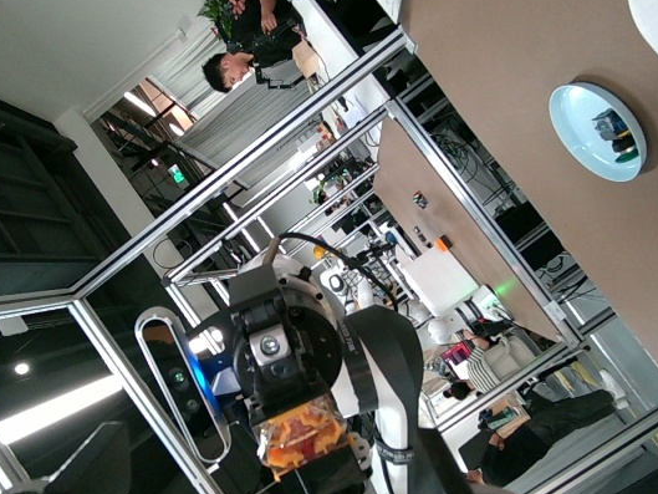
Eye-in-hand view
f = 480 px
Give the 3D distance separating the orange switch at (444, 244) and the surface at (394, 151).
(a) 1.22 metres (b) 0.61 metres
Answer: (b) 0.61 metres
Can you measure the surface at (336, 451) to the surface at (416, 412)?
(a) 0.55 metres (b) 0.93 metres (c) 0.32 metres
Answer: (c) 0.32 metres
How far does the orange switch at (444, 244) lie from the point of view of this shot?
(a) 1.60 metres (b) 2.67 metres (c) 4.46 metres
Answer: (b) 2.67 metres
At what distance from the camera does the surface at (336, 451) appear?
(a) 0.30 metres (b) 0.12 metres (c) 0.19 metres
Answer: (c) 0.19 metres
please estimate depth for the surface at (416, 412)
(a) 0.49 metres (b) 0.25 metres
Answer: (a) 0.49 metres
